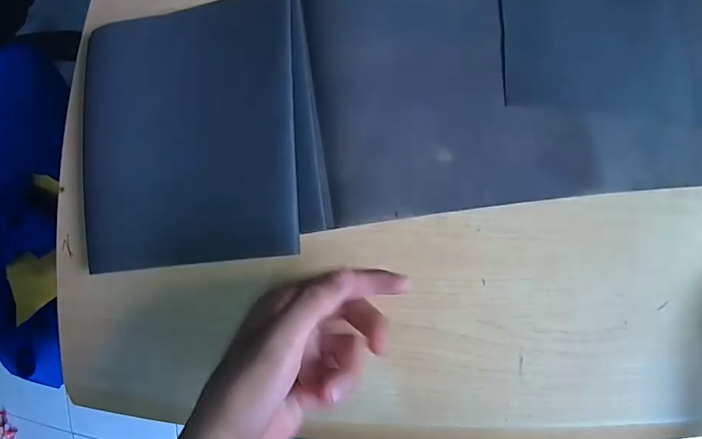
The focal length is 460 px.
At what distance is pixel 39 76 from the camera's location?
69.2cm

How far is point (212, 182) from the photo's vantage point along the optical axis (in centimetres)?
30.5

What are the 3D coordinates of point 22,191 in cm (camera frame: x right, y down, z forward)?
(-59.0, -7.6, 67.8)

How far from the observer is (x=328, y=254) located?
0.309 metres

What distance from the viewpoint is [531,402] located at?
290 millimetres

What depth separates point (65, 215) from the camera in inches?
13.30

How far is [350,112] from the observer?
313mm

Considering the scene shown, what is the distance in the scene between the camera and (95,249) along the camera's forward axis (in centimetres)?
30.9

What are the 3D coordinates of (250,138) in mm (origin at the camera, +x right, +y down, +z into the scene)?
(-69, -56, 308)

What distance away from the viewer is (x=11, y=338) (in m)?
0.616

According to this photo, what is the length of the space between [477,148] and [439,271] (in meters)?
0.088

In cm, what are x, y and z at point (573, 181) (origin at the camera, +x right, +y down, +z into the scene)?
(15.4, -3.1, 29.7)

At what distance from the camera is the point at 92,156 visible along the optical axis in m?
0.314
